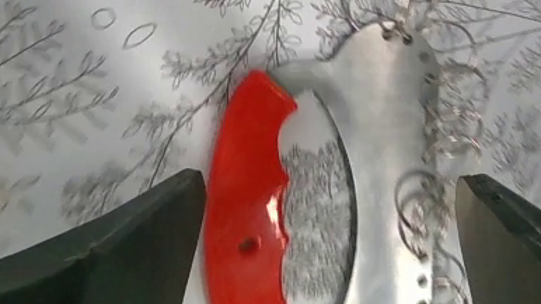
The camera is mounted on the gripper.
**Question:** left or right of the jaws: the red curved handle at 245,241
**Answer:** Left

**Question:** How far must you still advance to be level with the red curved handle at 245,241 (inches)?
**Answer:** Around 0.2 in

